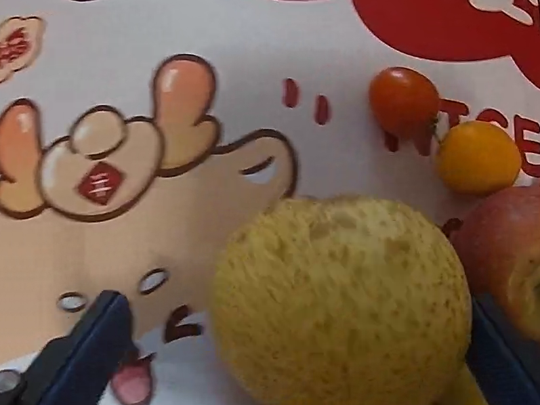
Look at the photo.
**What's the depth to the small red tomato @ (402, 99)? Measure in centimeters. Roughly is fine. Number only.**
15

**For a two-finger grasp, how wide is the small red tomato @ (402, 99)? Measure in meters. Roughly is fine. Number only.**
0.03

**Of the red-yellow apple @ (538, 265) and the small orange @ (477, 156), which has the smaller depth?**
red-yellow apple

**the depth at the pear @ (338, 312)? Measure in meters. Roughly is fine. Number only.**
0.08

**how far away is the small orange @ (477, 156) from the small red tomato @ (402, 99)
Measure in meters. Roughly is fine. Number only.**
0.04

